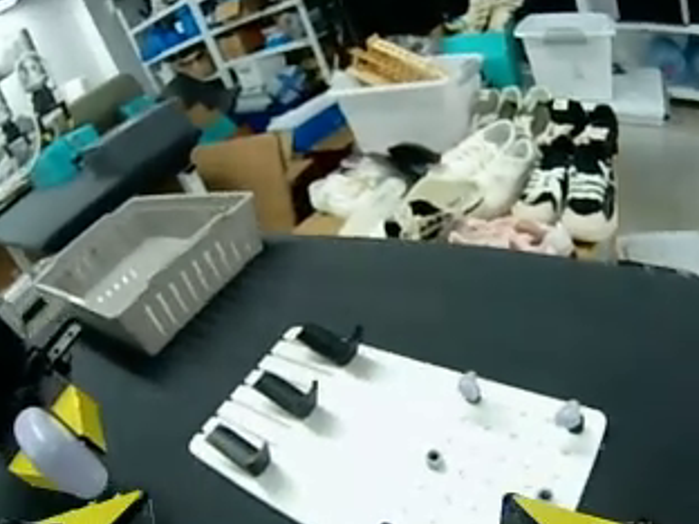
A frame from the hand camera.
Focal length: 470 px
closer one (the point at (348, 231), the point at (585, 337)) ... the point at (585, 337)
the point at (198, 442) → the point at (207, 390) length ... 71 millimeters
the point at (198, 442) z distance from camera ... 369 millimeters
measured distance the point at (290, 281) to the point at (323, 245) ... 72 millimeters
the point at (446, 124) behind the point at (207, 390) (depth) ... 795 millimeters
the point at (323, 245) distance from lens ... 593 millimeters
